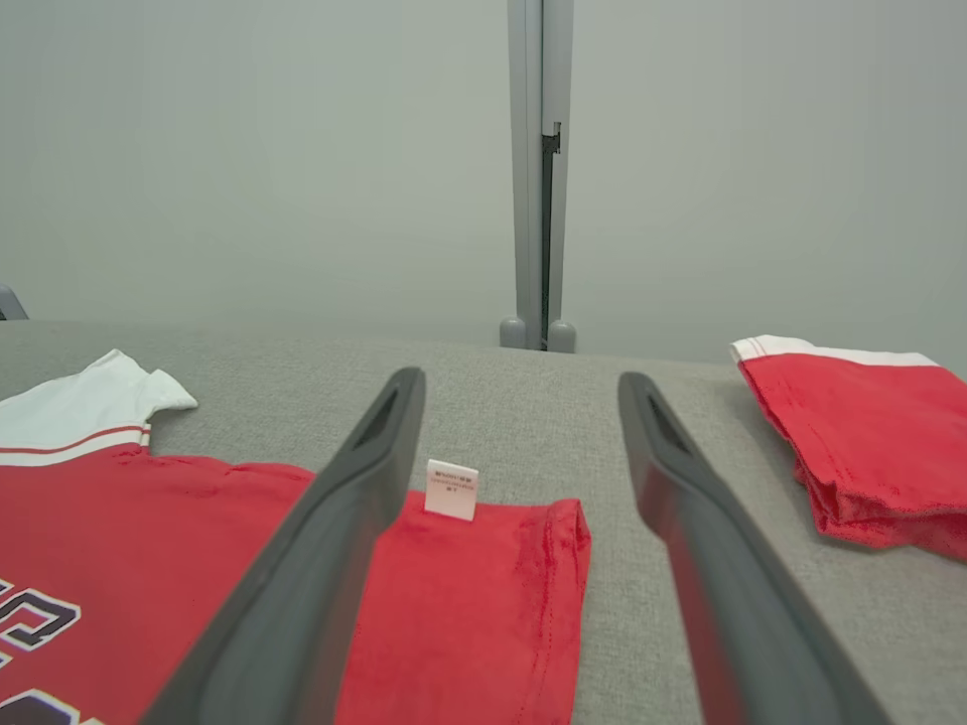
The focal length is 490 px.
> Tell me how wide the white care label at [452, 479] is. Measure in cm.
2.5 centimetres
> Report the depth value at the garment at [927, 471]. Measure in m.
0.233 metres
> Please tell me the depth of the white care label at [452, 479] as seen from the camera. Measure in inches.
9.4 inches
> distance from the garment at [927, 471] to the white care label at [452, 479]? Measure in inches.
9.1 inches
